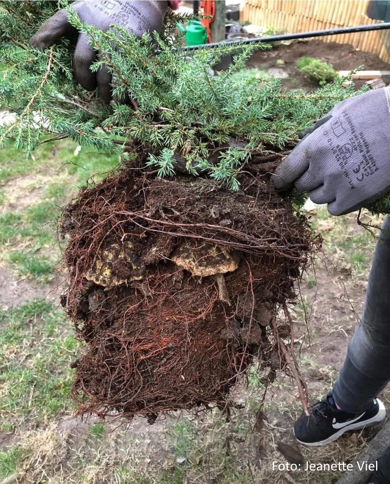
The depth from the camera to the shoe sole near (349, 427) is 161 cm.
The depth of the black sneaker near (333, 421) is 159 cm.
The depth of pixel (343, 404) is 155 cm.
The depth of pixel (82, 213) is 122 cm.
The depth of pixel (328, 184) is 112 cm.
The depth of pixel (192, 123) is 117 cm.
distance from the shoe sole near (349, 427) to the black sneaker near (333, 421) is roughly 6 cm
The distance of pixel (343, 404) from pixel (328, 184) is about 68 cm.
